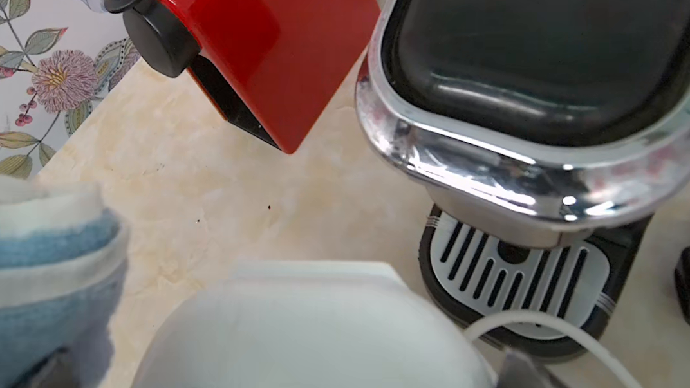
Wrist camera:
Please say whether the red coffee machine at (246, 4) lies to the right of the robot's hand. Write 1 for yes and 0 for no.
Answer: 0
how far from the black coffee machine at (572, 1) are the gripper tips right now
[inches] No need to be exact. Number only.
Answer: 5
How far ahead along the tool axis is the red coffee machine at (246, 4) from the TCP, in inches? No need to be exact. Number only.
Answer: 11
